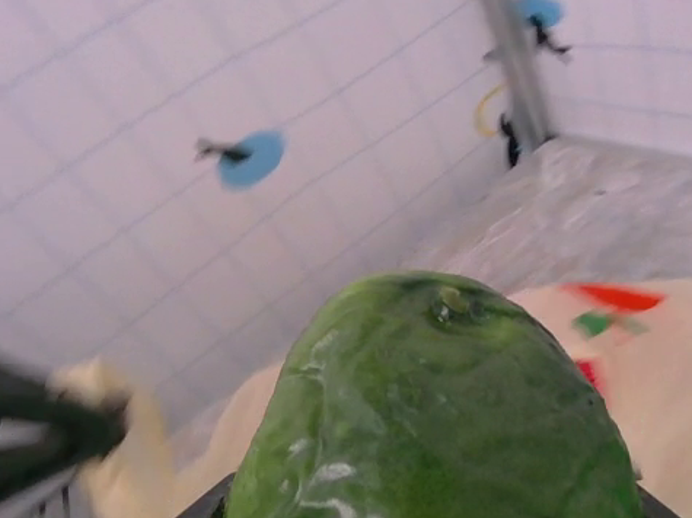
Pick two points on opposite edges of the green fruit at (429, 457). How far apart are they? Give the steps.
Real size: about 5.5 cm
Endpoints: (245, 457), (628, 457)
Size in the image = 628 - 245 = 383 px
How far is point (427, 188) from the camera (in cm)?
78.9
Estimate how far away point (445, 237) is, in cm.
72.3
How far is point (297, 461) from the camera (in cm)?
7.3
